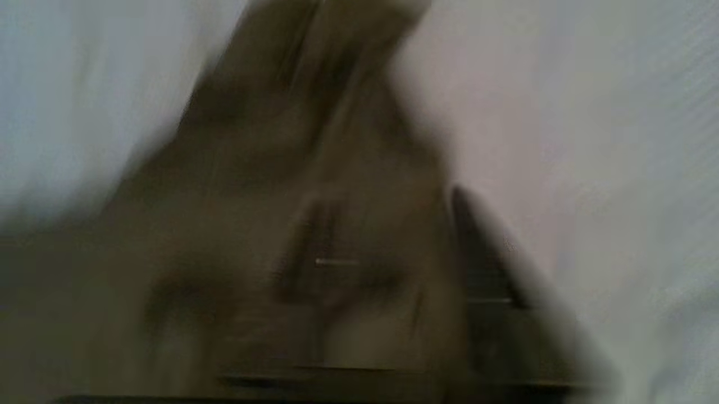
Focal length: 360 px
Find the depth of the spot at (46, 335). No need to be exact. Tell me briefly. It's roughly 0.20m from the lens.
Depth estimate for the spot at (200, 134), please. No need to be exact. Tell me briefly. About 0.21m from the camera.
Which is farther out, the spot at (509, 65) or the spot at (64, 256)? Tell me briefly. Probably the spot at (509, 65).
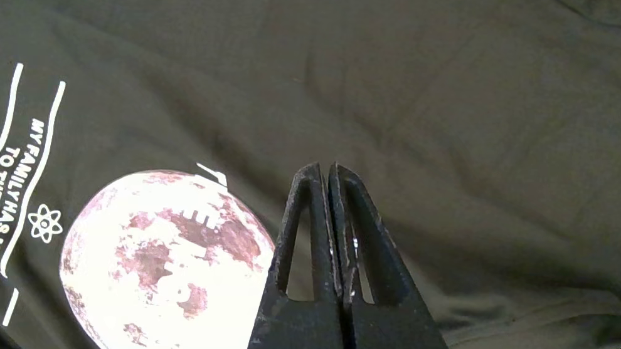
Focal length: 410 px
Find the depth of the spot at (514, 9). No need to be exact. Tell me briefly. It's roughly 0.21m from the lens.
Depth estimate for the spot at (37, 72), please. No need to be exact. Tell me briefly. About 0.22m from the camera.
